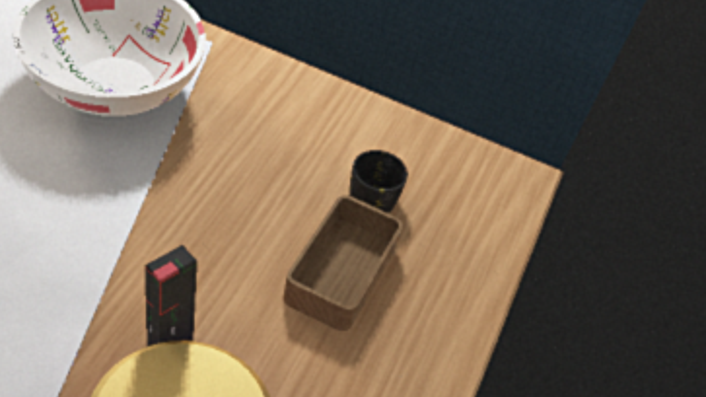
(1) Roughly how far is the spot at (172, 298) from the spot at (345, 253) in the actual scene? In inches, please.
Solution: 5.2 inches.
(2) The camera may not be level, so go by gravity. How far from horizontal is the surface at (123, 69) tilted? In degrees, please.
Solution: 1°.
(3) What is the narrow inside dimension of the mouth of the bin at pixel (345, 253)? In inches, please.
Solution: 1.5 inches.
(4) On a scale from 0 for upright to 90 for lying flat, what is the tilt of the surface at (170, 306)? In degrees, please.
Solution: 0°.
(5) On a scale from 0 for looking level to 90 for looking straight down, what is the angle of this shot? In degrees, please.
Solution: 47°.
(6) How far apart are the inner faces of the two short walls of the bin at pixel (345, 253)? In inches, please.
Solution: 2.7 inches.
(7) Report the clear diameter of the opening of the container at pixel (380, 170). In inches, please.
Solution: 1.2 inches.
